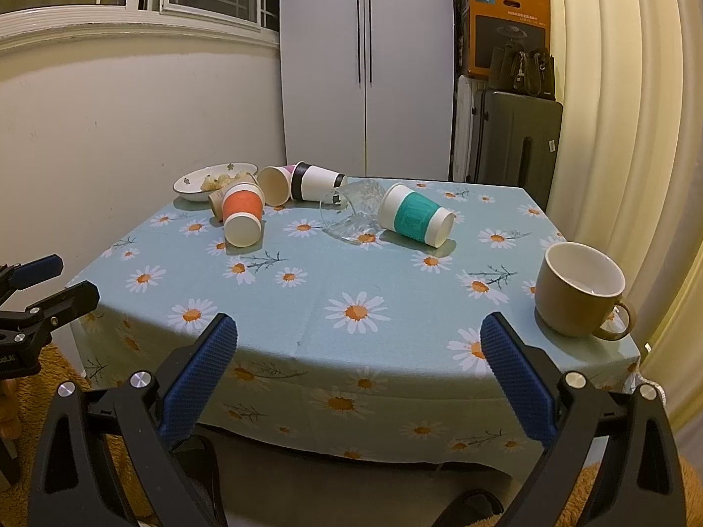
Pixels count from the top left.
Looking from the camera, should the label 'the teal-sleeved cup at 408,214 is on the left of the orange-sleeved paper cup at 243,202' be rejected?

yes

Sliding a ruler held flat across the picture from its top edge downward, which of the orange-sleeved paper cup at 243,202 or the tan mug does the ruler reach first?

the orange-sleeved paper cup

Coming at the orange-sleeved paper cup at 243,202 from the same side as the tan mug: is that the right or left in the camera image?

right

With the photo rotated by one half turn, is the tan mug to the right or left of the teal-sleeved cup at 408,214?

left

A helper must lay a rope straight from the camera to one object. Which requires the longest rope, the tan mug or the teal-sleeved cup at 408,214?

the teal-sleeved cup

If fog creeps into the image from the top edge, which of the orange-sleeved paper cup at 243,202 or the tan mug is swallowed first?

the orange-sleeved paper cup

